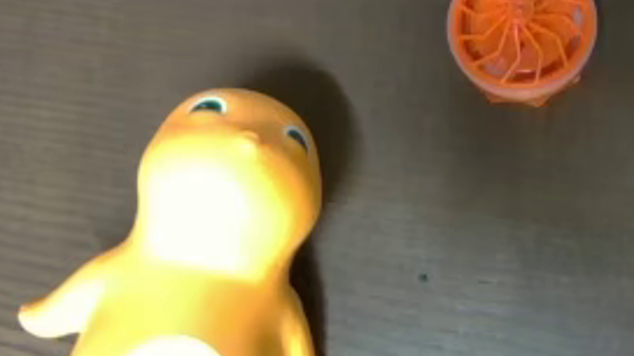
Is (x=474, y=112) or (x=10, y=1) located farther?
(x=10, y=1)

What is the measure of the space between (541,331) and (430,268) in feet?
0.151

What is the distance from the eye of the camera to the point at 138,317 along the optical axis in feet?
0.776

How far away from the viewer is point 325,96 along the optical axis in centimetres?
29.7

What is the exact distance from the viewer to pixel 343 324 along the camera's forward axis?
281 mm

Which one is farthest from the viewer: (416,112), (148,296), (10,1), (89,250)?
(10,1)

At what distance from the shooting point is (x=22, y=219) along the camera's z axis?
0.326m

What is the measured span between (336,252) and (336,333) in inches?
1.19

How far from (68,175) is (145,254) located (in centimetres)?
9.2

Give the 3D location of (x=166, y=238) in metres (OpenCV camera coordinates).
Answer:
(-0.045, 0.019, 0.243)

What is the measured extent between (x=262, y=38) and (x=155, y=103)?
51 mm

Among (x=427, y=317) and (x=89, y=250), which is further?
(x=89, y=250)

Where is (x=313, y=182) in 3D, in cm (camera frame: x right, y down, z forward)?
(0.0, 0.2, 25.0)

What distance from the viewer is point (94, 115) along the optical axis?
324 mm

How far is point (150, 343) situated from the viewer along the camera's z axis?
0.757ft

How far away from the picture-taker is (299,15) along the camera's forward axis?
0.305 metres

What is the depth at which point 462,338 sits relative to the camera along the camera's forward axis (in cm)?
26.8

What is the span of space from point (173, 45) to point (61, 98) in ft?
0.171

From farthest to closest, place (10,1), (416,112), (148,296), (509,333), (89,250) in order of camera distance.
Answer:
(10,1) → (89,250) → (416,112) → (509,333) → (148,296)

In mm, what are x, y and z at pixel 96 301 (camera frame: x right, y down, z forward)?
(-69, 39, 251)

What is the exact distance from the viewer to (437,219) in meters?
0.277

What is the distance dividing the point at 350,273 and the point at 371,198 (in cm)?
2.9

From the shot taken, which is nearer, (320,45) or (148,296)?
(148,296)
